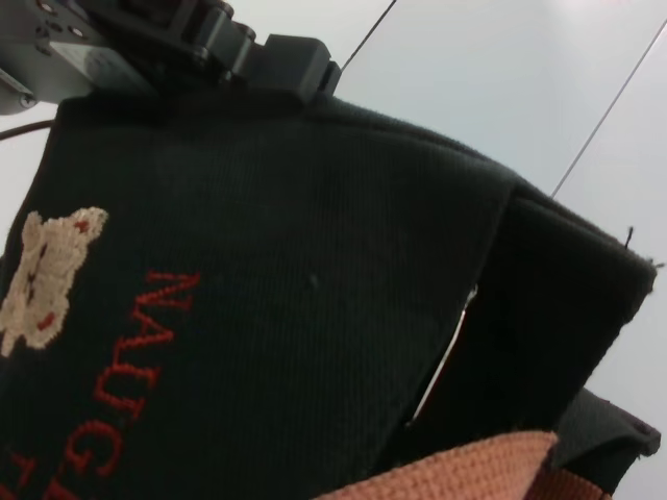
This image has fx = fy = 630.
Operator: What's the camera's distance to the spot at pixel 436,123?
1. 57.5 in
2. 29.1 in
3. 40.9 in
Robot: 2
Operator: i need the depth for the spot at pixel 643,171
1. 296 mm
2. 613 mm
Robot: 2
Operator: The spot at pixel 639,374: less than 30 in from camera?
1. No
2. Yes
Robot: 2
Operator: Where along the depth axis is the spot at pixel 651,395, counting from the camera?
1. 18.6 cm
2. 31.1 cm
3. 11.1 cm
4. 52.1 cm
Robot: 4
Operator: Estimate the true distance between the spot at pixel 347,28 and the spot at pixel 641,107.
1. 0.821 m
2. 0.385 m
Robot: 2
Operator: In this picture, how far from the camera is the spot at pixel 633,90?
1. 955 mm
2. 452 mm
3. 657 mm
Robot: 3
